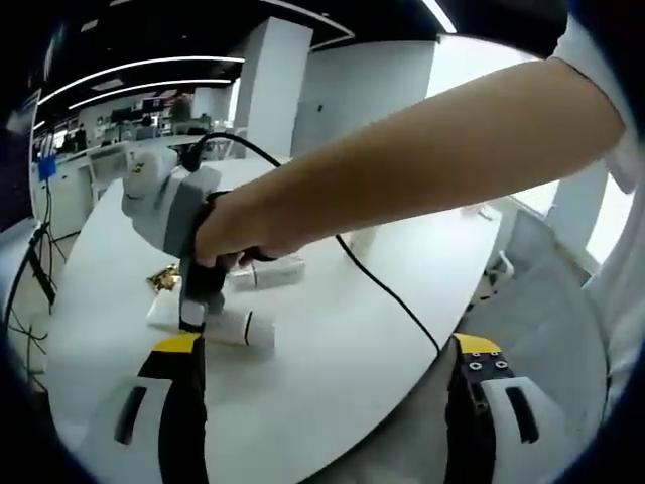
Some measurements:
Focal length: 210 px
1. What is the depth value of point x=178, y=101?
245.6 cm
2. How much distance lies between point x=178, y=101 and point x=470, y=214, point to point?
438.0 cm
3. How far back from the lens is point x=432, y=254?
49.9 cm
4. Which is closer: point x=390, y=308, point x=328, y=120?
point x=390, y=308
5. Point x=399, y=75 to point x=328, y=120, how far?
138.0 cm
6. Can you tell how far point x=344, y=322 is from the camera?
28.4 cm
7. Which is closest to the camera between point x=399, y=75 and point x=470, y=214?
point x=470, y=214
